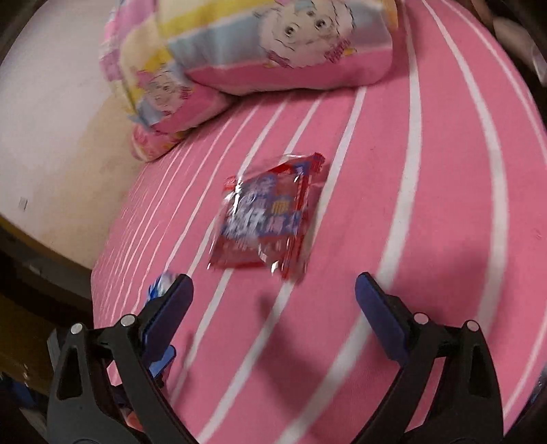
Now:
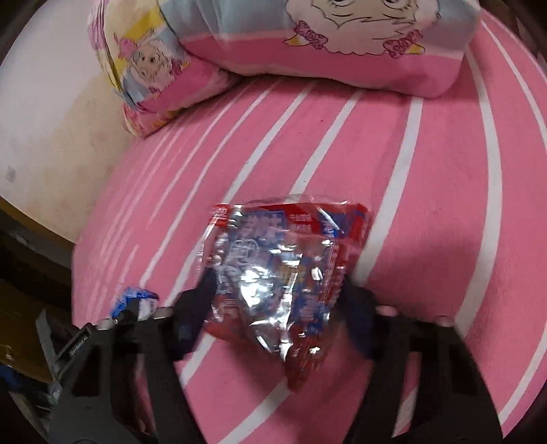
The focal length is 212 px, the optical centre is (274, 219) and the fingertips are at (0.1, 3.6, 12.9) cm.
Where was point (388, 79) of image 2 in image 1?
[337, 79]
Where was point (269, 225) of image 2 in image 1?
[265, 185]
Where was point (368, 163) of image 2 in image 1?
[327, 136]
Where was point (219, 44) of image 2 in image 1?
[217, 73]
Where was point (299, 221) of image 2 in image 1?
[283, 176]
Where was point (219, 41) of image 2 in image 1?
[217, 70]
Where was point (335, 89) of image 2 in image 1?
[306, 95]
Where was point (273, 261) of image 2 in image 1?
[267, 203]
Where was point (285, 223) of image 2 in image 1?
[275, 180]
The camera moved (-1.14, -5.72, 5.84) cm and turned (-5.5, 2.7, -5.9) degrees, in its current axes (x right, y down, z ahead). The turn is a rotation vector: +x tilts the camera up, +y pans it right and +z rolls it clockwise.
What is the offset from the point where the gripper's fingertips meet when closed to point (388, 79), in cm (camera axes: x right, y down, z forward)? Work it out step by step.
Match in image 1: (337, 79)
Lens distortion: too large to triangulate
Depth by eye ≈ 12.3 cm
Right of the camera ≈ 9.1 cm
Down from the camera ≈ -11.2 cm
Offset = (right, down, depth) − fingertips = (9.1, -11.2, 12.3) − (0.1, 3.6, 12.9) = (9.0, -14.8, -0.6) cm
Between the fingers? no
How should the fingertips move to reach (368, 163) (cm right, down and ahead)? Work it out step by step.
Match in image 1: (327, 136)
Lens distortion: small
Corrected for the turn = (327, 136) rotated by (5.5, -2.7, 5.9) degrees = (328, 118)
Shift in y = 118 − 163 = -45 px
Pixels from centre = 118 − 219 = -101 px
Depth = (focal length × move down − pixels from centre × move ahead) / shift = (212 × (-5.72) − (-101) × 5.84) / (-45) = (-1212.64 − (-589.84)) / (-45) = -622.8 / (-45) = 13.8 cm
Right of the camera ≈ 6.8 cm
Down from the camera ≈ -4.1 cm
Offset = (right, down, depth) − fingertips = (6.8, -4.1, 13.8) − (0.1, 3.6, 12.9) = (6.7, -7.7, 0.9) cm
Between the fingers? no
